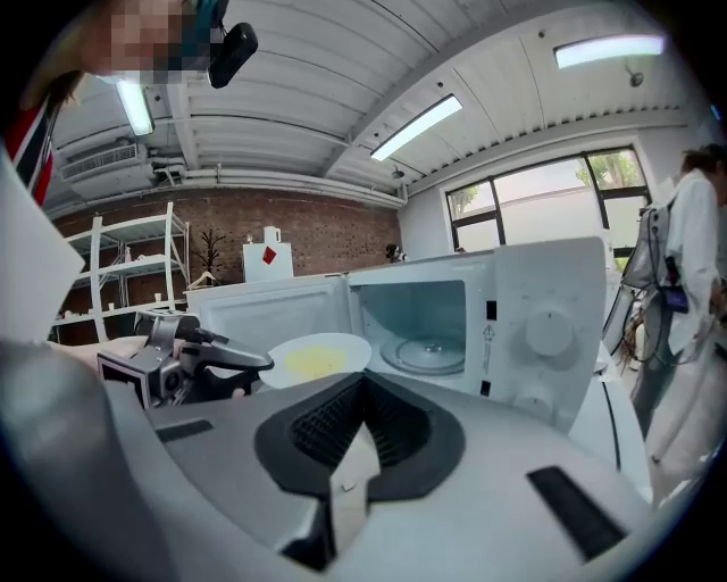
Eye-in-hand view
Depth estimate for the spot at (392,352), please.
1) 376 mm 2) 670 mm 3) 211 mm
1)
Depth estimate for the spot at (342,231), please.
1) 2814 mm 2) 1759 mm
1)
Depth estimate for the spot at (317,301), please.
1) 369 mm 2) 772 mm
1)
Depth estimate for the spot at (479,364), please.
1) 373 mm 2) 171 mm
2)
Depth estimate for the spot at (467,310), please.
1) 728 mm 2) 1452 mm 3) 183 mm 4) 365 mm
3)
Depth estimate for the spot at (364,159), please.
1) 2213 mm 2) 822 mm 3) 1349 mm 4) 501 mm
1)
